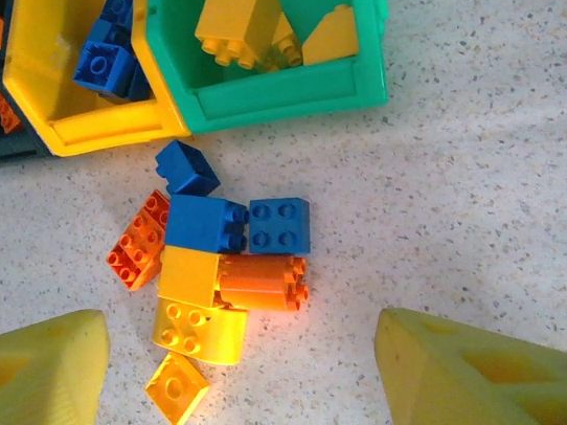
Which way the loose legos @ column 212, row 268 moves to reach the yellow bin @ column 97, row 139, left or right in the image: left.
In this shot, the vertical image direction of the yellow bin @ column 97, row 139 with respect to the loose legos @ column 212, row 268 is up.
